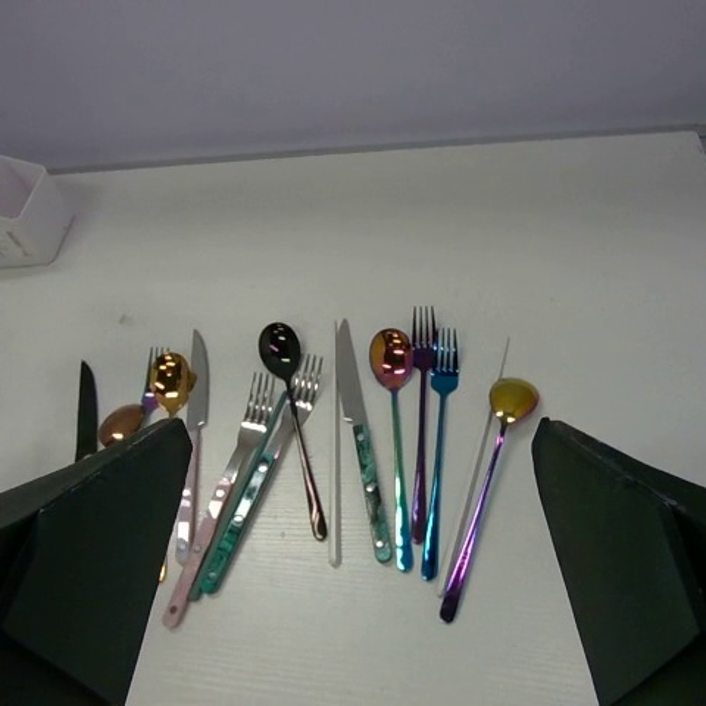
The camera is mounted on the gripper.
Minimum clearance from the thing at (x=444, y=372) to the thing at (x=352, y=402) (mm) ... 22
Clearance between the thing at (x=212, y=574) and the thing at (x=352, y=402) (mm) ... 45
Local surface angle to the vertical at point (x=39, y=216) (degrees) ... 2
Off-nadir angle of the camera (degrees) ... 36
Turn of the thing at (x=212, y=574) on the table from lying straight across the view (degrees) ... 69
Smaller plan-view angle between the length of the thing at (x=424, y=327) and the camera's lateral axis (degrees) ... 87
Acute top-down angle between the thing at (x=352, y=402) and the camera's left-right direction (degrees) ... 81
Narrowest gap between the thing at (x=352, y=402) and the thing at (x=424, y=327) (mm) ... 17
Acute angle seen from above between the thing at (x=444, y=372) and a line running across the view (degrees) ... 83
